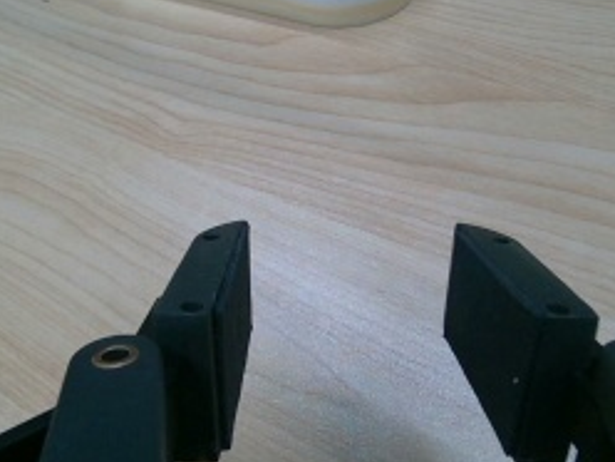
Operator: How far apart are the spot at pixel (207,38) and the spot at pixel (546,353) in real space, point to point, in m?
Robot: The spot at pixel (546,353) lies at a distance from the spot at pixel (207,38) of about 0.210 m.
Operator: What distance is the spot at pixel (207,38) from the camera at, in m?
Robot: The distance between the lens and the spot at pixel (207,38) is 0.240 m.
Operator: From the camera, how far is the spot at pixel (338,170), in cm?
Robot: The depth of the spot at pixel (338,170) is 18.2 cm.
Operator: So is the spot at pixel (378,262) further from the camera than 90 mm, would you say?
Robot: Yes
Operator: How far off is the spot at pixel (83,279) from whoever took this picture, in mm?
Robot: The spot at pixel (83,279) sits 164 mm from the camera.
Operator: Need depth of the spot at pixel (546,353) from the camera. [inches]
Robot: The distance between the lens and the spot at pixel (546,353) is 2.9 in.
